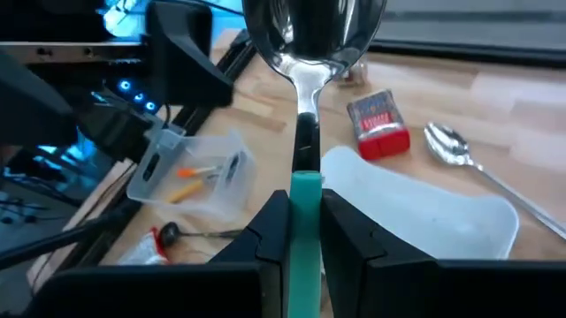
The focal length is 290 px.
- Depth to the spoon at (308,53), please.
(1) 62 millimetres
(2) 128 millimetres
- (2)
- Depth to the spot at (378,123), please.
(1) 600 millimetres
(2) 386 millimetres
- (2)
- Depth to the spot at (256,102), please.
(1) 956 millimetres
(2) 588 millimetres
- (2)
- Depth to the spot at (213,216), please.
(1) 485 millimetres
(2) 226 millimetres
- (1)
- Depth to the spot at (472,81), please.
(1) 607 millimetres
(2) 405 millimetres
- (2)
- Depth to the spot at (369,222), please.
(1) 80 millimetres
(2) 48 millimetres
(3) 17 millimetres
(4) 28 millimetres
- (1)
